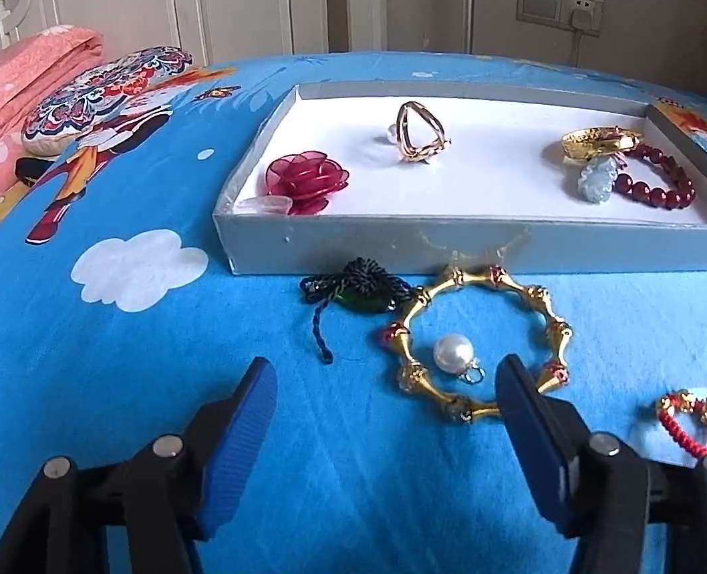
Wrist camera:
In camera coordinates, pixel (474,344) has a depth of 5.8 inches.
Between pixel (496,61) and pixel (603,259), the lens is nearest to pixel (603,259).
In this image, the depth of pixel (152,378) is roughly 5.7 inches.
